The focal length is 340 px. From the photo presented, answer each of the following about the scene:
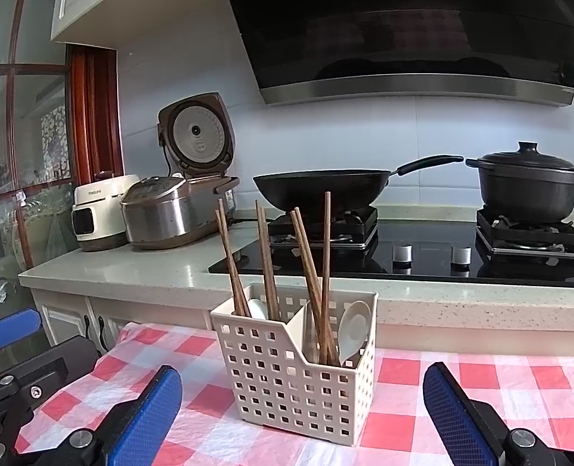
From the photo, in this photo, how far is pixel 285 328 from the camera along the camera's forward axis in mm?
286

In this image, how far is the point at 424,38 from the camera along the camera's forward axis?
70.3 cm

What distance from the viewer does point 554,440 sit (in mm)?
228

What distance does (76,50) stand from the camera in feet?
3.70

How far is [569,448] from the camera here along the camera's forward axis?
8.14 inches

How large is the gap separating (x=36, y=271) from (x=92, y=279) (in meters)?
0.41

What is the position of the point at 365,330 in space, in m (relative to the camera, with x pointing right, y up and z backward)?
(0.080, -0.098, -0.327)

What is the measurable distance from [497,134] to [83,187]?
4.173 ft

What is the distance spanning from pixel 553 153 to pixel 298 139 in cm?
80.8

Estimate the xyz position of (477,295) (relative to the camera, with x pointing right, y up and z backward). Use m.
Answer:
(0.267, -0.080, -0.415)

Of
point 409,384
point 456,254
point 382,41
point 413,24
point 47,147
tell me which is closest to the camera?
point 409,384

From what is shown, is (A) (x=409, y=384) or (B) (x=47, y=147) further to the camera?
(B) (x=47, y=147)

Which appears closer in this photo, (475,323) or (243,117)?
(475,323)

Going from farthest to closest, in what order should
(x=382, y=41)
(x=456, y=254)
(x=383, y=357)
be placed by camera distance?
(x=382, y=41)
(x=456, y=254)
(x=383, y=357)

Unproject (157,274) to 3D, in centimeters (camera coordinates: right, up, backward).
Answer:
(-26.9, -8.0, -66.0)

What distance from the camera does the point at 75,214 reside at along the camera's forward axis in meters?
0.96

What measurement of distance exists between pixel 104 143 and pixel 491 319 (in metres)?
1.49

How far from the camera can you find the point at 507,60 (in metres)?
0.66

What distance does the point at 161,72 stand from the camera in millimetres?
1176

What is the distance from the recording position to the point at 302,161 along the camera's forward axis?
3.506 ft

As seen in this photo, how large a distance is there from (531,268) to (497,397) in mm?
274

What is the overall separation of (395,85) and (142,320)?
0.85m

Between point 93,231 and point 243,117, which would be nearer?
point 93,231
